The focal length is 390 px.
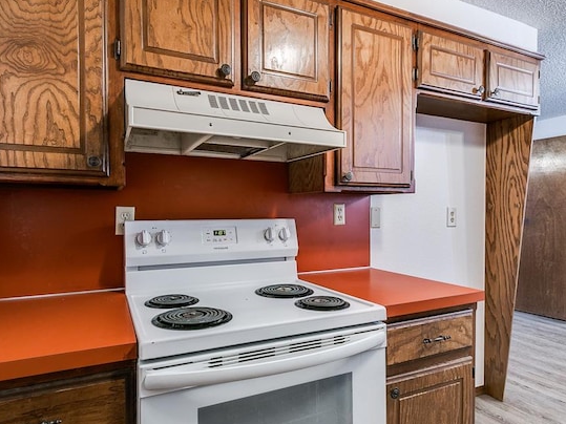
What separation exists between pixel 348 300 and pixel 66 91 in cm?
117

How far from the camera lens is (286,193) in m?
1.89

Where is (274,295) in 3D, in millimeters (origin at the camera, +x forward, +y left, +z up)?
(1453, 32, -314)

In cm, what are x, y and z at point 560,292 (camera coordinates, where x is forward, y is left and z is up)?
(427, -307, -89)

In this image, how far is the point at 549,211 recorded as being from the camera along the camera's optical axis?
439 cm

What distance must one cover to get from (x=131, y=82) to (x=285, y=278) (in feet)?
3.29

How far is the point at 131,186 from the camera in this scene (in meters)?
1.58

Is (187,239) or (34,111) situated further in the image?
(187,239)

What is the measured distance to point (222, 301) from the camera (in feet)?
4.53

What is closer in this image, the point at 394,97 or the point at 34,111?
the point at 34,111

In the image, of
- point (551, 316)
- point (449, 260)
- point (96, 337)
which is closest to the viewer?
point (96, 337)

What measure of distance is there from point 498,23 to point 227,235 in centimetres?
216

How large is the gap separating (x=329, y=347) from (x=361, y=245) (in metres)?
0.98

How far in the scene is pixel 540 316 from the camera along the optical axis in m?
4.47

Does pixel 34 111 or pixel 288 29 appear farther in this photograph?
pixel 288 29

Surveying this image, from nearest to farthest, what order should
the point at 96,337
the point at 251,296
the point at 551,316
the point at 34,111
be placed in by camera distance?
1. the point at 96,337
2. the point at 34,111
3. the point at 251,296
4. the point at 551,316

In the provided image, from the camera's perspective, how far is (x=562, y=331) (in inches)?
154

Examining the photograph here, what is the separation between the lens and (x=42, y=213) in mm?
1452

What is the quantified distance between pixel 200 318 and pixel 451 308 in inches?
38.2

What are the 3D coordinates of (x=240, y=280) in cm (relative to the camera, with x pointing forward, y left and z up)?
(165, 18, -29)

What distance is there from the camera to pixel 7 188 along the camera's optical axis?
1.40m

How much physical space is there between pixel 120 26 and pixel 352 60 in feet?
3.05

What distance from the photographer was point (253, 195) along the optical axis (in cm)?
182
